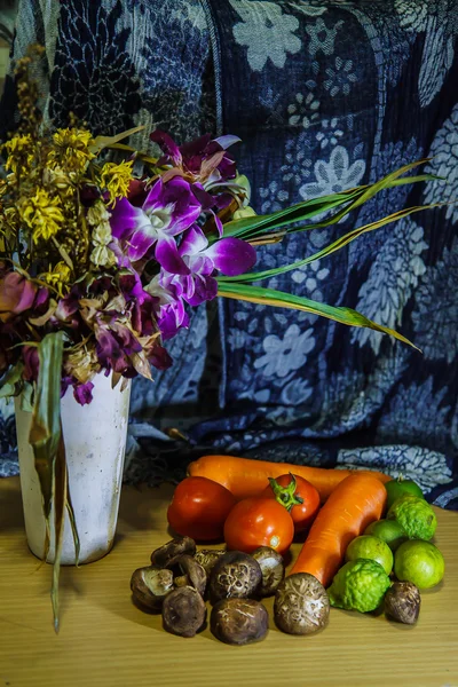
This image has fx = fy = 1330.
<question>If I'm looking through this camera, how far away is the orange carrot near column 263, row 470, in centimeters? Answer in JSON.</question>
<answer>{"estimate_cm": 128.7}</answer>
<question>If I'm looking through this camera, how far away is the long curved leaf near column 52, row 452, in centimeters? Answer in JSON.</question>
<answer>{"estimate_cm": 96.8}</answer>
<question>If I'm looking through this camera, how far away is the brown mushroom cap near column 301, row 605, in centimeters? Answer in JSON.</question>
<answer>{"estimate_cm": 105.9}</answer>
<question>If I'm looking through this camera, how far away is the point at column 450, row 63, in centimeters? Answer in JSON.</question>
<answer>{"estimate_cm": 134.8}</answer>
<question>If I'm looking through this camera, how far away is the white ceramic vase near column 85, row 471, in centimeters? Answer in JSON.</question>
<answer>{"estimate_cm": 111.3}</answer>
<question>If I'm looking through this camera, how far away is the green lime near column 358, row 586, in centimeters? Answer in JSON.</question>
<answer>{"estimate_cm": 108.3}</answer>
